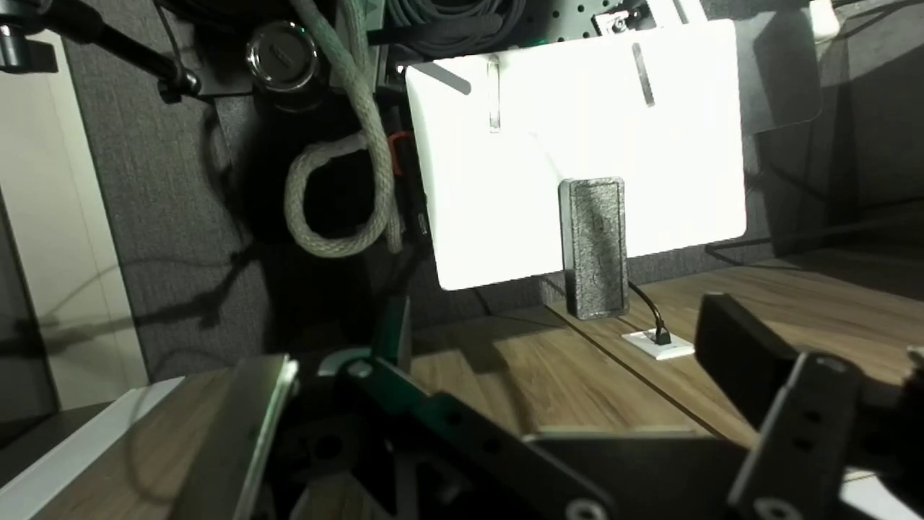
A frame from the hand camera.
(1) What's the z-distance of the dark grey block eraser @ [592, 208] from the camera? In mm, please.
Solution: 478 mm
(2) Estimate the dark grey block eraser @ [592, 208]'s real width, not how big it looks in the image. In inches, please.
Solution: 2.2 in
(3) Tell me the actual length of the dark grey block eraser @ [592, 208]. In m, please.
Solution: 0.126 m
